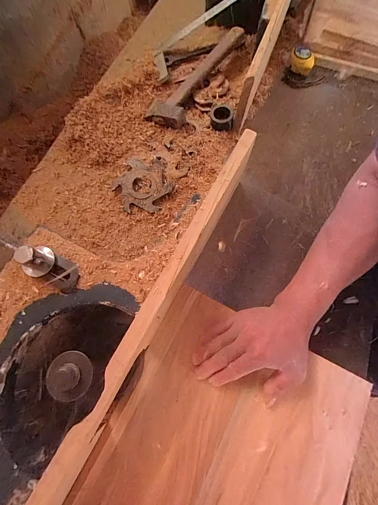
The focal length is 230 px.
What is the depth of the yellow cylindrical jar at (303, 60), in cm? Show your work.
Edge pixels: (302, 45), (302, 76)
Real span across the view: about 7.2 cm
Span in pixels = 76 - 45 = 31 px
Depth = focal length * real span / span in pixels = 230 * 7.2 / 31 = 53.4 cm
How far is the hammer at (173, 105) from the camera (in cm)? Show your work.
Edge pixels: (234, 27), (166, 125)
Real span across the view: about 26.3 cm
Span in pixels = sqrt((234 - 166)^2 + (125 - 27)^2) = 119 px
Depth = focal length * real span / span in pixels = 230 * 26.3 / 119 = 50.8 cm
